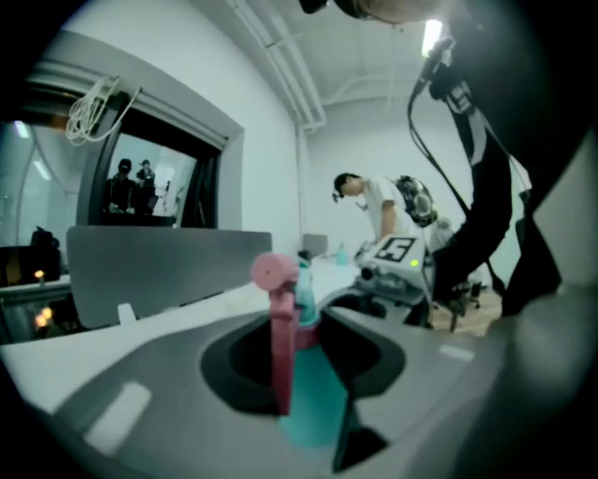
If you stretched a string from the spot at [400, 289] straight to the spot at [318, 198], how long would it be? Report lengths in mm. Format: JSON
Answer: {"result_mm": 2022}
From where the camera is, is the spot at [318, 198] the more distant one compared to the spot at [326, 319]? Format: JSON
Answer: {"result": true}
I need to know if the spot at [306, 110] is closer than 900 millimetres to the camera. Format: JSON
Answer: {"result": false}
From where the camera sits, does the spot at [262, 315] lie nearer than the spot at [245, 123]? Format: JSON
Answer: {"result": true}
Between the spot at [275, 263] and the spot at [400, 289], which is nearer the lens? Format: JSON
Answer: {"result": "spot at [275, 263]"}
Distance from the spot at [275, 263] to the spot at [306, 110]? Report lengths in mm. Format: JSON
Answer: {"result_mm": 2296}
What is the Euclidean distance between the spot at [326, 319] and the spot at [245, 123]? Report lengths in mm. Format: JSON
Answer: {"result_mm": 1235}
